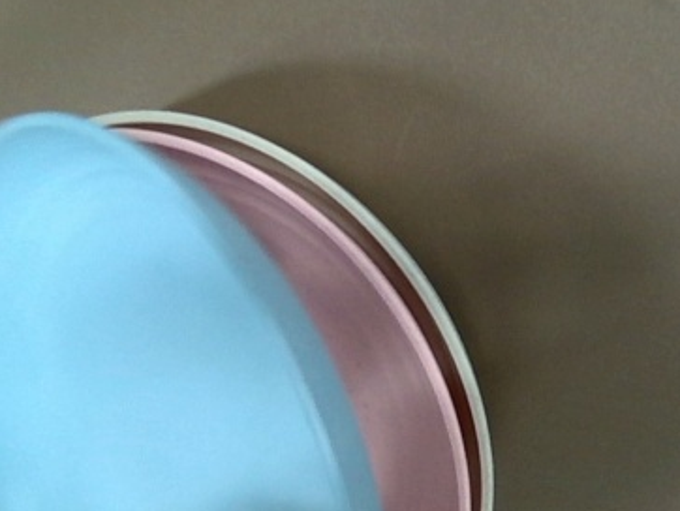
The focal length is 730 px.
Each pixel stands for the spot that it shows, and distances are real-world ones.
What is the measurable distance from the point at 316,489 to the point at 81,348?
80 mm

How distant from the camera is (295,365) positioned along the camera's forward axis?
164 millimetres

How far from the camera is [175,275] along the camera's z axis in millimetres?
189

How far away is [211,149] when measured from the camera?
0.199m

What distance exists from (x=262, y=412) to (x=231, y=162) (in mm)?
66

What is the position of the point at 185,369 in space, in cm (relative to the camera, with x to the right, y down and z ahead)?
(-4.1, 3.0, 19.7)

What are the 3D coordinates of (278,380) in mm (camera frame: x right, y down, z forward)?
(-15, 31, 183)

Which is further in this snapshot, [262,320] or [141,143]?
[141,143]

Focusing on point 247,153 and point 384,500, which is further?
point 247,153

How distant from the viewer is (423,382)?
0.186 m

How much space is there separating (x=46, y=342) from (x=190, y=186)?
0.237 ft

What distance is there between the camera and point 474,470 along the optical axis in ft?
0.611

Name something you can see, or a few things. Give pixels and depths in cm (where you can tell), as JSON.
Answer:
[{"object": "pink plate", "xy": [374, 397], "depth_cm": 18.8}, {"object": "blue plate", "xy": [121, 404], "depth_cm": 21.1}, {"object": "beige plate", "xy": [310, 183]}]

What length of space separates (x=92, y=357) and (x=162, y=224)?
2.04 inches

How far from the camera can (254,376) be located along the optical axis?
187 millimetres

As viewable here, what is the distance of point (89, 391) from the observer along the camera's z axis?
0.215m

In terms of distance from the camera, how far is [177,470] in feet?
0.678
